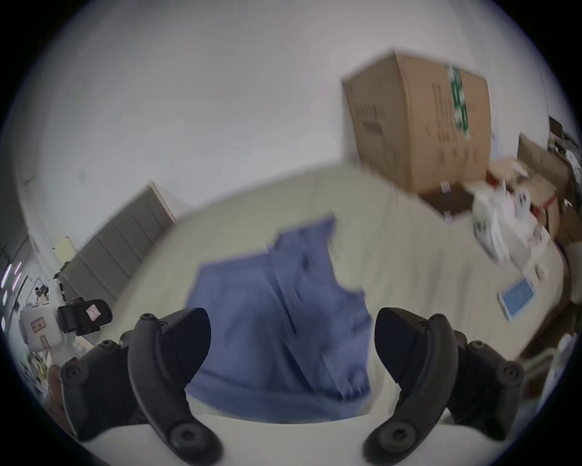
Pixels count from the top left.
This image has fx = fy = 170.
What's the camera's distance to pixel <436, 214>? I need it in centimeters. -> Its depth is about 40.8 centimeters.
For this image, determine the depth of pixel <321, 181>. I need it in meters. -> Roughly 0.808 meters from the viewpoint.
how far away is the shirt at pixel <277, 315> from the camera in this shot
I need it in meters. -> 0.344 meters or so.
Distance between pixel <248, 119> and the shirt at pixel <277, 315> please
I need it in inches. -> Around 40.7 inches, point to point.
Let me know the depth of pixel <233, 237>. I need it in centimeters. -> About 65.1 centimeters.
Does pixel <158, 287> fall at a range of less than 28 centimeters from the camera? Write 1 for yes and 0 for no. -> 0
